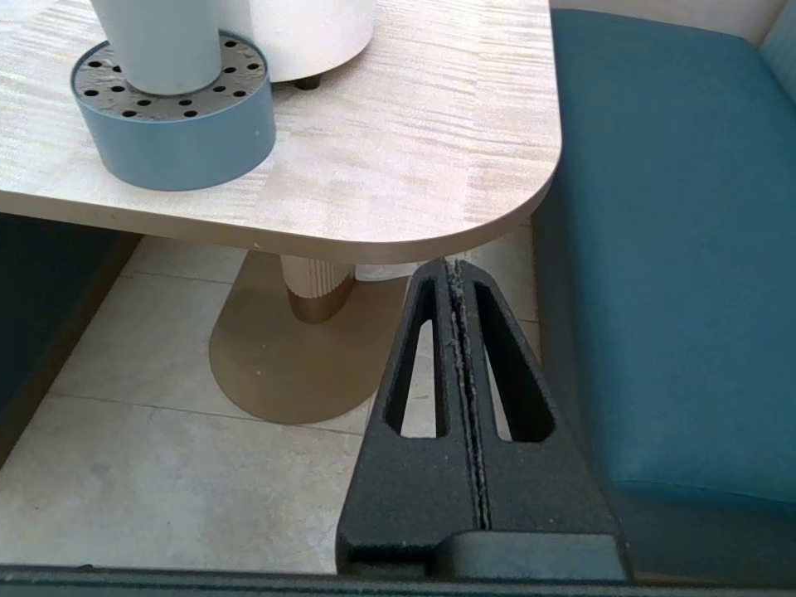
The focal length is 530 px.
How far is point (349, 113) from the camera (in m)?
0.405
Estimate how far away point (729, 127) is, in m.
0.947
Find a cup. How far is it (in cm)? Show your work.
Pixel: (154, 41)
Opposite edges: (113, 47), (219, 47)
Span in pixels = 219 - 113 = 106 px
Actual span ≈ 6.0 cm
Distance = focal length * actual span / span in pixels = 530 * 6.0 / 106 = 30.0 cm
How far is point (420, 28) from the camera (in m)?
0.500
